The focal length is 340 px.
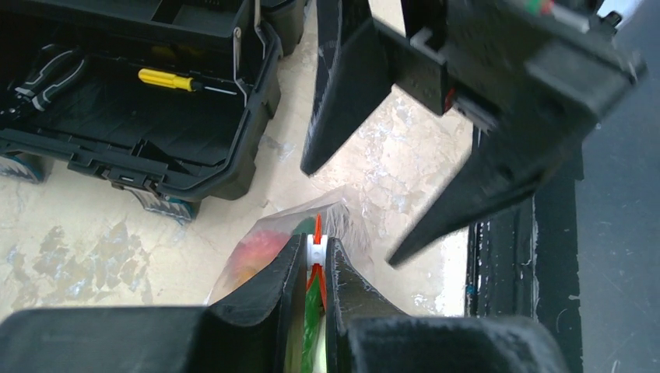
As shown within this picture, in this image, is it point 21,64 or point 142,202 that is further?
point 21,64

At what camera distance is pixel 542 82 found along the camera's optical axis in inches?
3.65

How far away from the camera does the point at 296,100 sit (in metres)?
0.476

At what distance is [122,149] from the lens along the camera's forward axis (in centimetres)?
45.8

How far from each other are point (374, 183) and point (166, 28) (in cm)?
28.7

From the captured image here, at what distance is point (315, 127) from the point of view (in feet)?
0.598

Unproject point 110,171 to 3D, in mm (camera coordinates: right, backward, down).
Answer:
(-228, -339, -17)

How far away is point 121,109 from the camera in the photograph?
47.9 cm

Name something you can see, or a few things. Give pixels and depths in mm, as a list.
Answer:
- yellow-handled screwdriver [164,78]: 472 mm

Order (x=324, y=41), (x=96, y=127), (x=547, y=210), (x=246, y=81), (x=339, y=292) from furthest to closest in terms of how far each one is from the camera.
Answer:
(x=96, y=127) > (x=547, y=210) > (x=246, y=81) > (x=324, y=41) > (x=339, y=292)

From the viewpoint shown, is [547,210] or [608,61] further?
[547,210]

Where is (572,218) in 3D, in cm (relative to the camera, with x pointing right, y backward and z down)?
(28.8, -40.3, 3.7)

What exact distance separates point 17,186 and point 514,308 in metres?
0.651

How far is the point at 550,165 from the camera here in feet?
0.361

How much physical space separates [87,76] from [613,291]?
0.753m

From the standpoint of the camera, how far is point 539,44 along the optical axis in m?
0.103

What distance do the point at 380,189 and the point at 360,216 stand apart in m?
0.044

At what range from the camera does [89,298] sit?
15.78 inches
